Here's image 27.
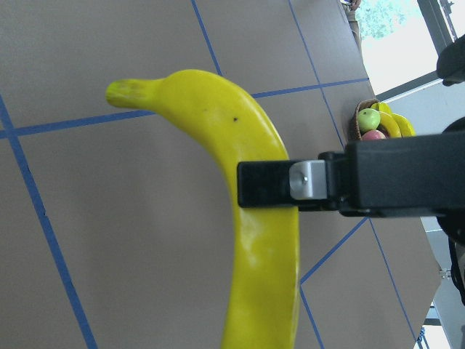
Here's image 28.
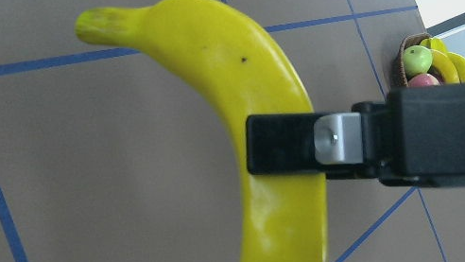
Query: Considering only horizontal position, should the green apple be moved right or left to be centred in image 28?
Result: Left
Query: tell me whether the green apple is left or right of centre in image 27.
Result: Right
